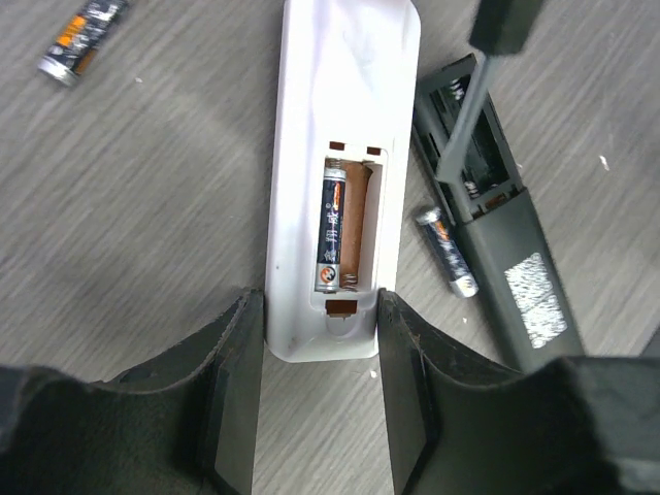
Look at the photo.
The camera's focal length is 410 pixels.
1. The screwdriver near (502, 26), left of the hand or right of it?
right
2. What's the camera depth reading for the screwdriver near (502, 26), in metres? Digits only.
0.079
